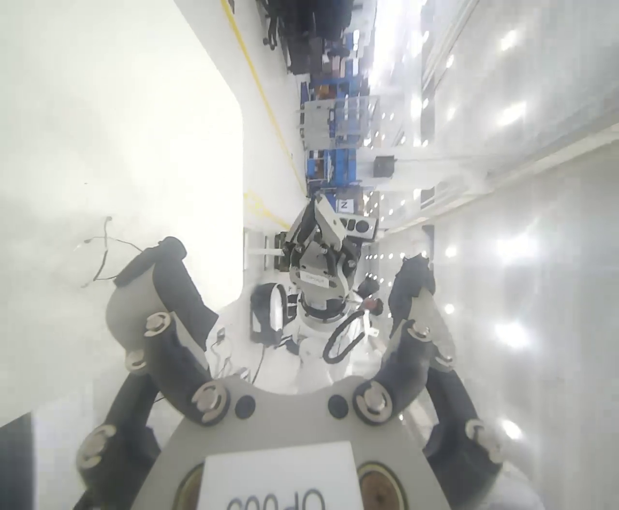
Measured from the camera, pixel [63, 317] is 232mm away.
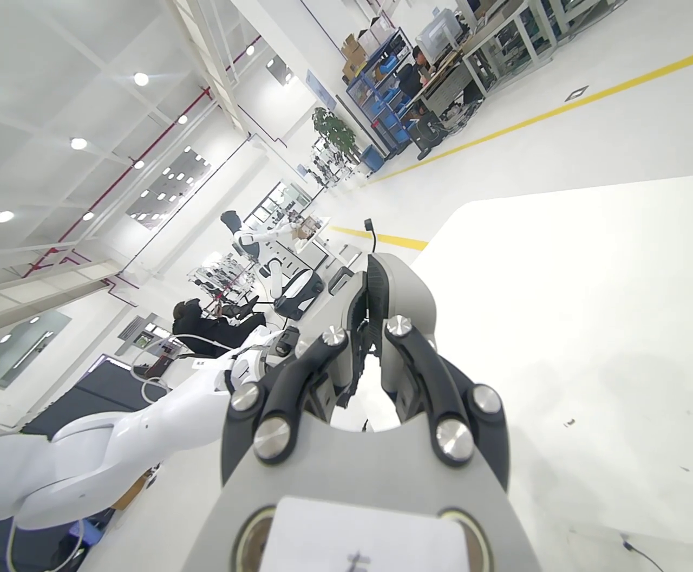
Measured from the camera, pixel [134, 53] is 3958mm away.
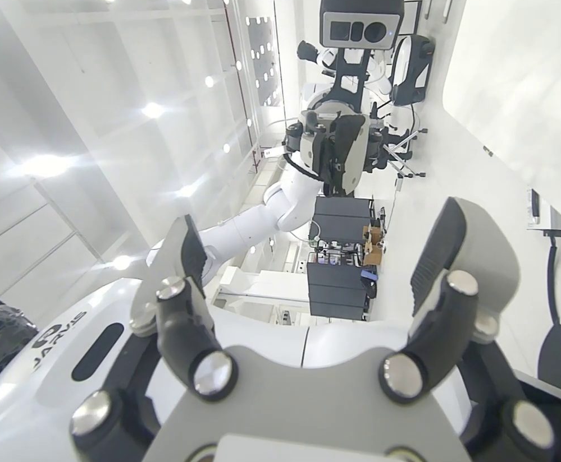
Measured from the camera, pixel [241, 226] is 580mm away.
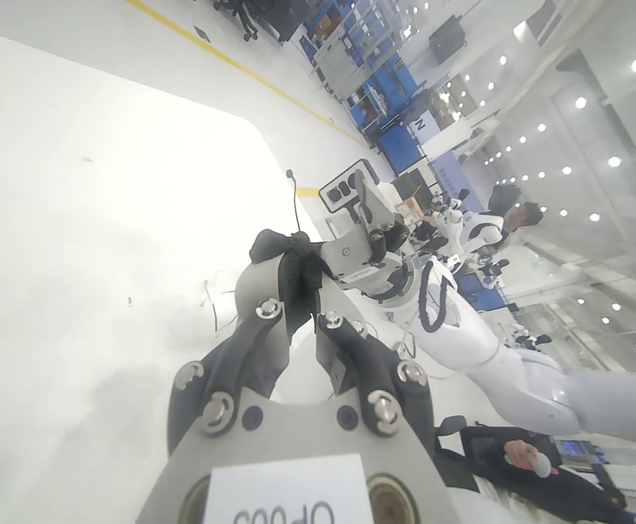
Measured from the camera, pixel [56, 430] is 194mm away.
